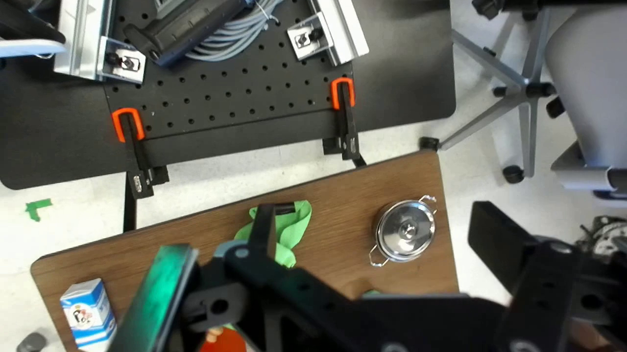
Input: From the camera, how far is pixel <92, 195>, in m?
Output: 1.11 metres
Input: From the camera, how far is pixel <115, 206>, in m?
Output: 1.12 metres
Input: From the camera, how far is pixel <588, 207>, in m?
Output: 1.43 metres
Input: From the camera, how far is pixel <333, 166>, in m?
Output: 1.21 metres
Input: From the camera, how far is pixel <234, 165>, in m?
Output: 1.15 metres
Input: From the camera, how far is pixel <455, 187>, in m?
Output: 1.30 metres
